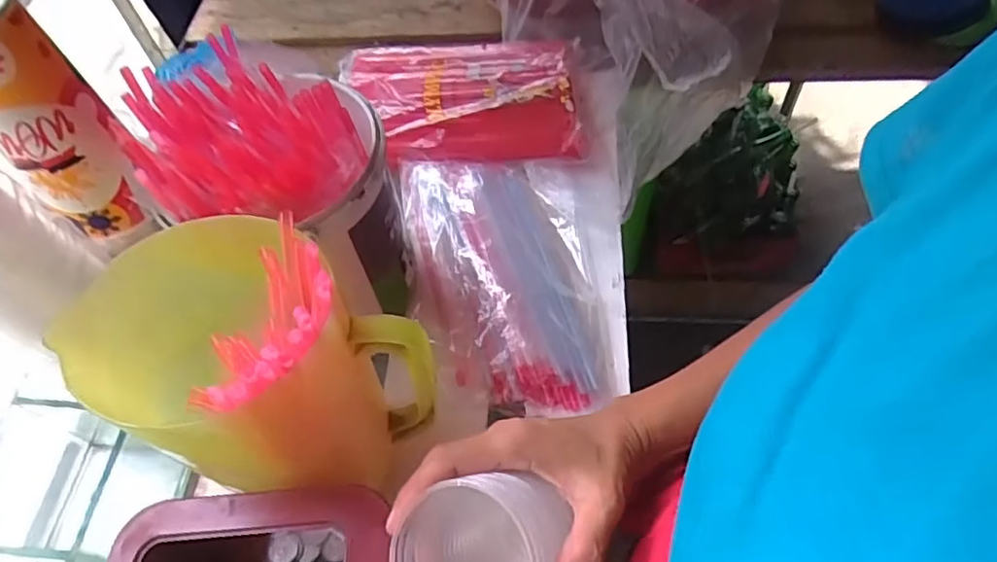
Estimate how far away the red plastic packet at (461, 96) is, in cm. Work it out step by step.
Endpoints: (340, 79), (571, 73)
Real size ≈ 26.6 cm
Apparent size = √((571 − 340)² + (79 − 73)²) = 231 px
Focal length ≈ 620 px
Depth = focal length × real size / apparent size = 620 × 26.6 / 231 = 71.4 cm
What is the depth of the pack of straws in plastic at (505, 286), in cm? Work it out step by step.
Endpoints: (439, 161), (567, 413)
Real size ≈ 26.8 cm
Apparent size = √((567 − 439)² + (413 − 161)²) = 283 px
Depth = focal length × real size / apparent size = 620 × 26.8 / 283 = 58.7 cm
